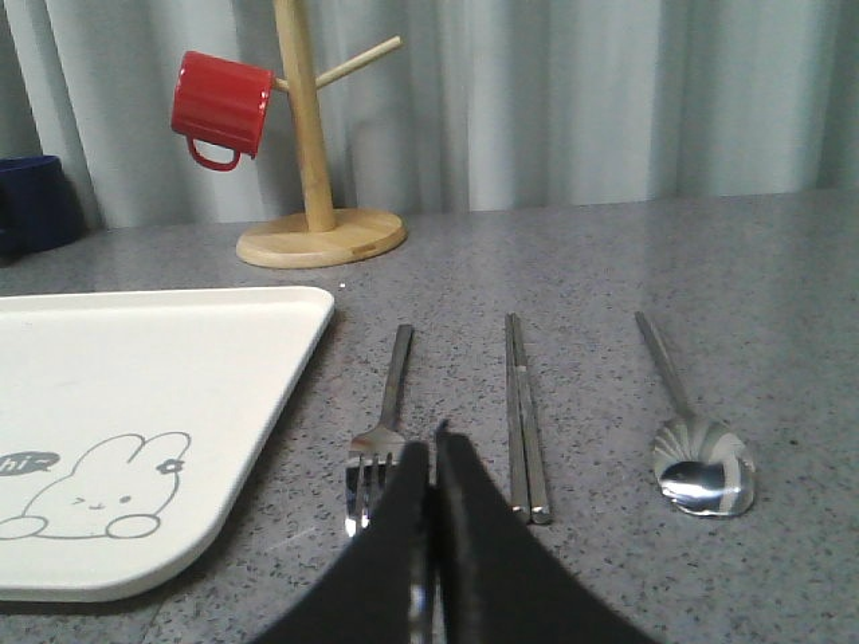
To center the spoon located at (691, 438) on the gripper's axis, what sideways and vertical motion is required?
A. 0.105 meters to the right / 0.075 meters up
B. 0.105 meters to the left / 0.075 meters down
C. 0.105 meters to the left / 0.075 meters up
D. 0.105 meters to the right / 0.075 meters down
D. 0.105 meters to the right / 0.075 meters down

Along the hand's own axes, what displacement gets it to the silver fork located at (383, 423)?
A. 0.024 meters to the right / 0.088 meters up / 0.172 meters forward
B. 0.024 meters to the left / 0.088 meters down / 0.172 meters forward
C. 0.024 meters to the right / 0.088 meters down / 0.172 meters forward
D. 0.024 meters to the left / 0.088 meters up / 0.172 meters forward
B. 0.024 meters to the left / 0.088 meters down / 0.172 meters forward

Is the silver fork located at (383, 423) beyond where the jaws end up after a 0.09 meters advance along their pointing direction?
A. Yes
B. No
A. Yes

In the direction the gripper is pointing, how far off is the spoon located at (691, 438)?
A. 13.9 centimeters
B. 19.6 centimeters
A. 13.9 centimeters

